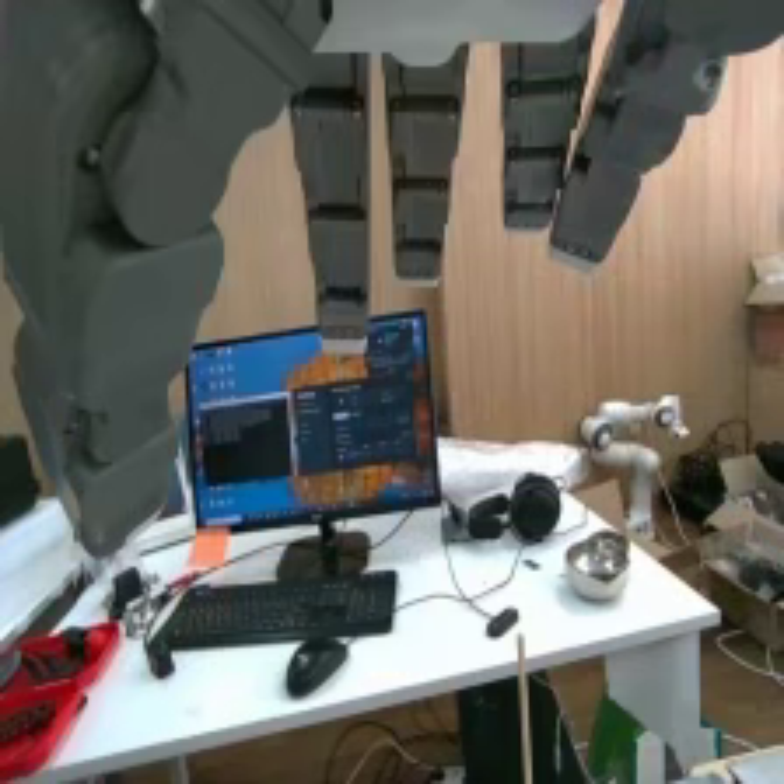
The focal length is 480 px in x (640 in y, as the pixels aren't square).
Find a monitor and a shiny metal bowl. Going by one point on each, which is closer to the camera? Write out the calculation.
Monitor: at (285, 432), depth ≈ 104.5 cm
Shiny metal bowl: at (596, 568), depth ≈ 82.1 cm
Depths: 82.1 < 104.5
Closer to the camera: shiny metal bowl
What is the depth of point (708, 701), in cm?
167.1
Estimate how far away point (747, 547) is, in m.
1.915
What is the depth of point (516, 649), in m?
0.742
